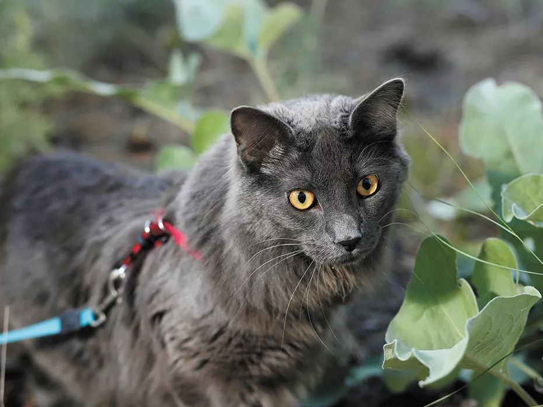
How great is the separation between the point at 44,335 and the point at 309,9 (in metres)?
4.47

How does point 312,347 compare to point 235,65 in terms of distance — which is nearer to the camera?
point 312,347

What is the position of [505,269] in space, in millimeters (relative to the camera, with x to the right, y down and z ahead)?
(709, 199, 1595)

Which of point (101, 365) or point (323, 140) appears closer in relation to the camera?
point (323, 140)

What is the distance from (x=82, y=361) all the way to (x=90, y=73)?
3.45 meters

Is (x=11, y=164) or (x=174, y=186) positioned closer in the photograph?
(x=174, y=186)

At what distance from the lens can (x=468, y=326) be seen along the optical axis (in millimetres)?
1221

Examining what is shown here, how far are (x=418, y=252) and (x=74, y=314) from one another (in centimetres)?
126

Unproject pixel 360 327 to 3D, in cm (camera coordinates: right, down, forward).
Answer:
(44, 61, 260)

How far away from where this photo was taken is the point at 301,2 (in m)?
5.89

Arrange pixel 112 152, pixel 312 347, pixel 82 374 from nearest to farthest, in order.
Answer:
1. pixel 312 347
2. pixel 82 374
3. pixel 112 152

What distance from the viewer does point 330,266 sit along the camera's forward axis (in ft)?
5.23

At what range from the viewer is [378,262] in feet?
5.61

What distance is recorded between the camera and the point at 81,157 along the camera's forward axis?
7.93ft

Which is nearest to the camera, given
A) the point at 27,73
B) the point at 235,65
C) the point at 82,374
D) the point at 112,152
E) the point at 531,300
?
the point at 531,300

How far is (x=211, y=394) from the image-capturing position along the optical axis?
179cm

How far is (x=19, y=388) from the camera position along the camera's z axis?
247 cm

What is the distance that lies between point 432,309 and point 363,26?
492cm

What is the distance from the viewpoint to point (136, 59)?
516cm

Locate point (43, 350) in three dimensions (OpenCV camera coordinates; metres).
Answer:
(-0.93, 0.60, 2.18)

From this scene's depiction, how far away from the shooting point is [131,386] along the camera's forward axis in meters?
2.01

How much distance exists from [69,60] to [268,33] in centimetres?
250

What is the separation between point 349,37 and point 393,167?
4496mm
